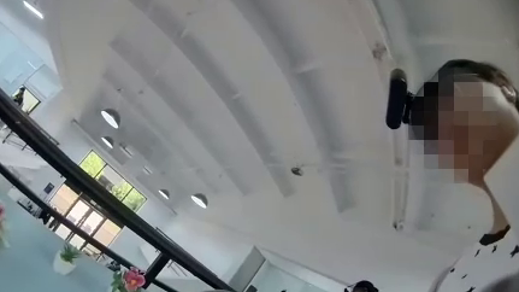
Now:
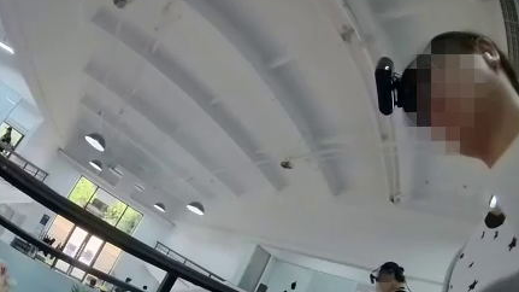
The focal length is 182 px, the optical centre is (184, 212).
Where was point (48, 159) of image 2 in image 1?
[61, 129]
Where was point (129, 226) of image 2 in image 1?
[132, 207]
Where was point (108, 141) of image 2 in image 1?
[124, 120]
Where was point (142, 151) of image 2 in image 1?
[156, 135]
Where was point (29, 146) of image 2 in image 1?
[44, 113]
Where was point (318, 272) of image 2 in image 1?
[309, 284]
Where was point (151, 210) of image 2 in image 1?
[155, 195]
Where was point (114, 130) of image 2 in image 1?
[131, 110]
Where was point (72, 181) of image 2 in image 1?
[82, 154]
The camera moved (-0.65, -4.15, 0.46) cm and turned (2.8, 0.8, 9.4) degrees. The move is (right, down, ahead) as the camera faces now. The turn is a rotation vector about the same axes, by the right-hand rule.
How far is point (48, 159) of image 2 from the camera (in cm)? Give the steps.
Same point in image 1: (61, 129)
Lens distortion: too large to triangulate
Depth by eye ~ 535.0 cm
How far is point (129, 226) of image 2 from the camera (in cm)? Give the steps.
Same point in image 1: (132, 207)
Lens distortion: small
With the camera's turn undone = (132, 207) rotated by (-2.8, -0.8, -9.4) degrees = (130, 225)
Parallax in x = 130 - 129 = 1 px, too small to triangulate
Depth by eye ~ 634.3 cm
